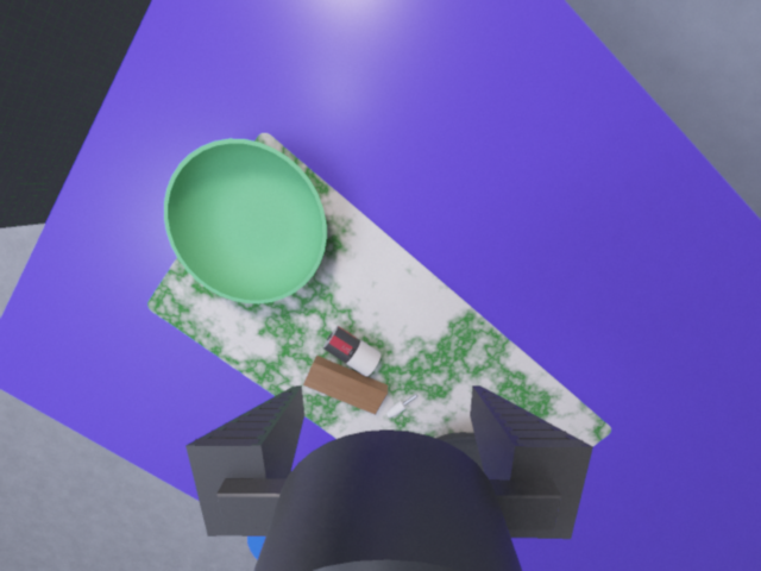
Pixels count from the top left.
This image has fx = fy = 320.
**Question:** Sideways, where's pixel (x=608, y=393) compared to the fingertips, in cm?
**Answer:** 23.2 to the right

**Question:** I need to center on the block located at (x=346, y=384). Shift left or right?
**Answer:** left

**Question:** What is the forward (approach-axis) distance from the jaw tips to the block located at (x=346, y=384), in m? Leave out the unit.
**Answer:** 0.150

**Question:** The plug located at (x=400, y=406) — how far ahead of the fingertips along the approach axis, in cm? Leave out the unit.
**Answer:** 15.8

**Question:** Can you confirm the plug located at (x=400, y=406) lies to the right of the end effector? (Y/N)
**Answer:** Y

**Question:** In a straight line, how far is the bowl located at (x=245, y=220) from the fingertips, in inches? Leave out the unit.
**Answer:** 8.5

